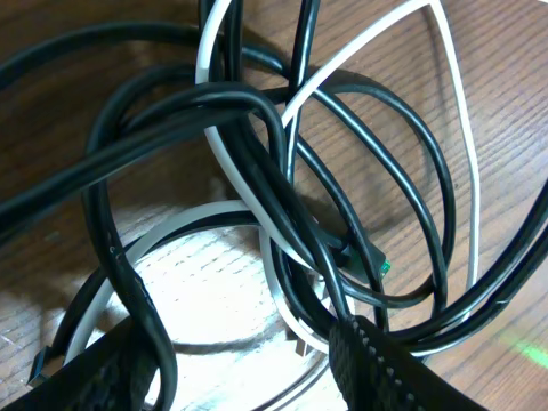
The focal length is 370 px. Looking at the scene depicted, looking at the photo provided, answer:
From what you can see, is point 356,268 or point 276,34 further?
point 356,268

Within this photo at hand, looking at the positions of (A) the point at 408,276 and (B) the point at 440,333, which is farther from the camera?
(A) the point at 408,276

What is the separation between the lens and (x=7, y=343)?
0.336 feet

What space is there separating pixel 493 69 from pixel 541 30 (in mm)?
36

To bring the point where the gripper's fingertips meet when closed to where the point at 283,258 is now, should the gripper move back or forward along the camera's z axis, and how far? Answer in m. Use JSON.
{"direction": "forward", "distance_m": 0.028}

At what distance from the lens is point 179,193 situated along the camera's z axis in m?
0.12

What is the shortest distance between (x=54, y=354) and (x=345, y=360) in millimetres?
85

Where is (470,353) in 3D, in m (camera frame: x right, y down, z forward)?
(0.114, 0.086, 0.223)

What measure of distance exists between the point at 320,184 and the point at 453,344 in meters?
0.07

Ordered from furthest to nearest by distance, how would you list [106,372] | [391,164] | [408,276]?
[408,276] > [391,164] > [106,372]

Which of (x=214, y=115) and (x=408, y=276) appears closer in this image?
(x=214, y=115)

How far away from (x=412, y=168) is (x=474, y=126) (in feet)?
0.14

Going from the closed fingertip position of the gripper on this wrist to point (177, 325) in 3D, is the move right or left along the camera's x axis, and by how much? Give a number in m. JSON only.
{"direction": "left", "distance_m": 0.026}

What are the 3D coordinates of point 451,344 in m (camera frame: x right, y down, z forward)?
(0.057, 0.045, 0.123)

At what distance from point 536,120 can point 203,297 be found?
0.19 metres

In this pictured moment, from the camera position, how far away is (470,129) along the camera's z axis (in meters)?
0.18

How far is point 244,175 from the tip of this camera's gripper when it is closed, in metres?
0.04

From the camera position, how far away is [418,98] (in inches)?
6.20

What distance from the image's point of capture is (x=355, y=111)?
0.14m

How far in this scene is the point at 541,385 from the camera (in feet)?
0.91

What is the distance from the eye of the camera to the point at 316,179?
0.466ft

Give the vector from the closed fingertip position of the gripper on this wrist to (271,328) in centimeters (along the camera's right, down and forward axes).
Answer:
(0.7, 1.5, 5.3)

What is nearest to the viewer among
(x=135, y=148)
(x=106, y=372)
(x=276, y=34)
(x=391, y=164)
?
(x=106, y=372)

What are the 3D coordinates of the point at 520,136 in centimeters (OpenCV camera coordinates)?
(12.5, -3.5, 19.7)

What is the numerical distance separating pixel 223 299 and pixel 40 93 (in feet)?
0.29

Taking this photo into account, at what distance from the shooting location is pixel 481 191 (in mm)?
192

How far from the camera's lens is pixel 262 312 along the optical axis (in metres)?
0.14
